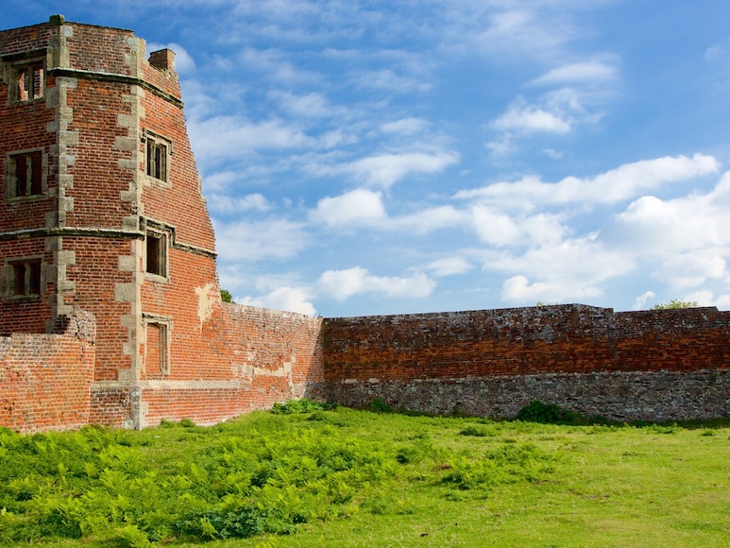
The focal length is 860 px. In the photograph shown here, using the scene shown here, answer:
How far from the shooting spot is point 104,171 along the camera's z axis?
2029 centimetres

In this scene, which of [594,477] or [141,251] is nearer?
[594,477]

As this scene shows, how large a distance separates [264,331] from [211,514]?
14814mm

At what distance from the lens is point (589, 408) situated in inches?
996

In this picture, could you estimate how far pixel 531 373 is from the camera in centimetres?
2606

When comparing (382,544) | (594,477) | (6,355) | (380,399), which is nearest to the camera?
(382,544)

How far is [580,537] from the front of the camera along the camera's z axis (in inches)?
393

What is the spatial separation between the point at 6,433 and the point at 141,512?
5.99 meters

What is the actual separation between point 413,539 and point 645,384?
54.1ft

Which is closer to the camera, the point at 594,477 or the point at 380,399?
the point at 594,477

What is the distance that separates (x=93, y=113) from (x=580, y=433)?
14134 mm

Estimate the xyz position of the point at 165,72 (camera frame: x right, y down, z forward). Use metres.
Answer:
(-5.22, -5.28, 22.50)

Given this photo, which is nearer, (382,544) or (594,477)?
(382,544)

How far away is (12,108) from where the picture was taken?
20.7 m

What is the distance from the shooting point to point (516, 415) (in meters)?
25.9

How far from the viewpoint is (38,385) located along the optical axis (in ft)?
59.0

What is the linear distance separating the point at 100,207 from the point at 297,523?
1152 cm

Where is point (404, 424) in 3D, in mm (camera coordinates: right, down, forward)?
(1070, 4079, 23430)

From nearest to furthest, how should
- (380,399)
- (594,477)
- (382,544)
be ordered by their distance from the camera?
(382,544), (594,477), (380,399)

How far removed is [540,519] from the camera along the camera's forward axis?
11.0m

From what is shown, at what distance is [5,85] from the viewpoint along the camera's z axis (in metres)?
20.9

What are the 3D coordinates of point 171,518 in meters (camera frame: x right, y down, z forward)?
(-2.55, 3.21, 11.30)

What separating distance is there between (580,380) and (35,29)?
17557 mm
